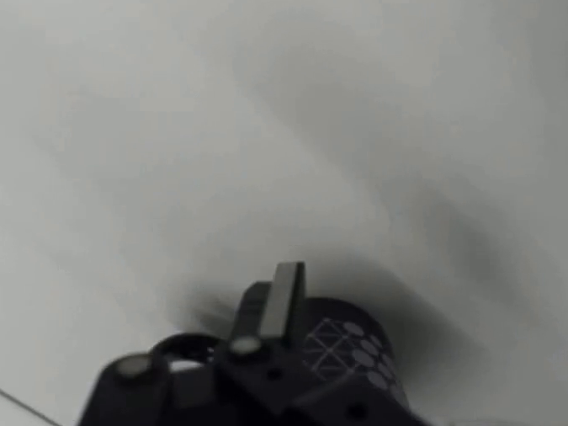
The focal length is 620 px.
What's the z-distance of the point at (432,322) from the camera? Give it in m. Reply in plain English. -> In camera coordinates, the point at (432,322) has a depth of 0.314 metres.
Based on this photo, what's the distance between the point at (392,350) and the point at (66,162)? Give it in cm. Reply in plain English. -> The distance separating the point at (392,350) and the point at (66,162) is roughly 18.3 centimetres.
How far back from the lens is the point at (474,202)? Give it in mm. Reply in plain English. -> The point at (474,202) sits 292 millimetres from the camera.
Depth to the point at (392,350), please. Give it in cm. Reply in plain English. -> The camera sees the point at (392,350) at a depth of 32.0 centimetres.
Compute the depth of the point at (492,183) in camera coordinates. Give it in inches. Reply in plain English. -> The estimated depth of the point at (492,183) from the camera is 11.4 inches.
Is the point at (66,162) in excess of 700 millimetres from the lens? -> No.
